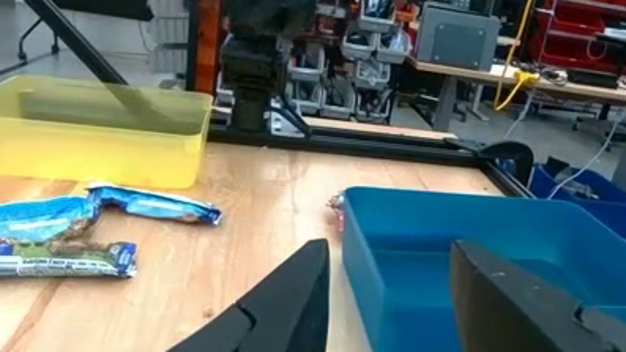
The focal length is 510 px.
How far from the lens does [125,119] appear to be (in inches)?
27.82

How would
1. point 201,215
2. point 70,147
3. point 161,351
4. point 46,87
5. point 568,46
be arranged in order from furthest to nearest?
point 568,46 → point 46,87 → point 70,147 → point 201,215 → point 161,351

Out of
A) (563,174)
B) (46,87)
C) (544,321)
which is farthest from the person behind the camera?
(563,174)

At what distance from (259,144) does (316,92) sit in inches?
67.57

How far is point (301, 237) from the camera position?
523 millimetres

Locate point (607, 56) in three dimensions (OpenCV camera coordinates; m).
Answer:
(1.839, -0.747, 3.047)

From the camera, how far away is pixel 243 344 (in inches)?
2.49

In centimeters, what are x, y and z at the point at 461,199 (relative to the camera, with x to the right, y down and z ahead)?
(15.0, 2.4, 50.8)

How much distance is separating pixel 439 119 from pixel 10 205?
2396 millimetres

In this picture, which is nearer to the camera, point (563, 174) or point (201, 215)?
point (201, 215)

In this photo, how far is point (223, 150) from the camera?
2.391 feet

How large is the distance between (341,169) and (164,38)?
244.1 centimetres

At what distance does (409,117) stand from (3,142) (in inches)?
97.02

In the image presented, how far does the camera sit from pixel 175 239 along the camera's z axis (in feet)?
1.610

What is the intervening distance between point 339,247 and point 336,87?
198.8 cm

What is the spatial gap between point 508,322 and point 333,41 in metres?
2.390

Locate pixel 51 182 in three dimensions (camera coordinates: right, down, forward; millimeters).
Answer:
(-282, 7, 567)

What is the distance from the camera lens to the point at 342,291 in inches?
17.34

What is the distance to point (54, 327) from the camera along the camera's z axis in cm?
36.3

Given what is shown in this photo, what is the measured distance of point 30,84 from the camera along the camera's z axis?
0.693 meters

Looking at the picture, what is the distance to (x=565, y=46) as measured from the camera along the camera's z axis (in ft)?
10.314

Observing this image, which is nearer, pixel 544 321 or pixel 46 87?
pixel 544 321

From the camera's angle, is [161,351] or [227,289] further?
[227,289]
